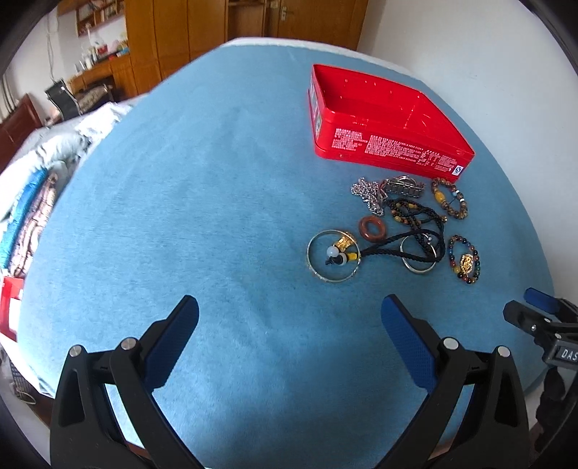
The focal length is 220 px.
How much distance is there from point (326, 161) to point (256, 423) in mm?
280

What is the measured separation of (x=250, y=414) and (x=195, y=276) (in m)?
0.12

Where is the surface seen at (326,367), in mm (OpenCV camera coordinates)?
(26, 94, 144)

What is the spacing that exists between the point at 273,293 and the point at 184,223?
10.7 centimetres

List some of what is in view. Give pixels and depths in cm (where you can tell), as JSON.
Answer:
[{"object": "gold charm", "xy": [465, 260], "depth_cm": 20.7}, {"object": "brown bead bracelet", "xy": [450, 198]}, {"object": "open red tin box", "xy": [382, 119]}, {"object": "metal watch band", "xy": [403, 188]}, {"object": "silver bangle", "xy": [332, 260]}, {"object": "silver chain", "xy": [368, 192]}]

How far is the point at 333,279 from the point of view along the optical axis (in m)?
0.18

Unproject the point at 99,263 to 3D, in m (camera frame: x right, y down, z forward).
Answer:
(-0.191, 0.023, 0.162)

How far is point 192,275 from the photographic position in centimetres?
17.1

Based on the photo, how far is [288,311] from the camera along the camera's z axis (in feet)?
0.54

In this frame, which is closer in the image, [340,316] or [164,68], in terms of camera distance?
[340,316]

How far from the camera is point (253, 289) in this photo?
0.560ft

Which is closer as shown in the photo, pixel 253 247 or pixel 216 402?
pixel 216 402

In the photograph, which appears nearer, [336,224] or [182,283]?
[182,283]

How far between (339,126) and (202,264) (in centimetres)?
20.4

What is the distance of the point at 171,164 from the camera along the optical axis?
0.24m

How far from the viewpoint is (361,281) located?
0.605 ft

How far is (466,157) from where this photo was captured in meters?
0.23

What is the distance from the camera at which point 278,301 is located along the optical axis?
0.17m
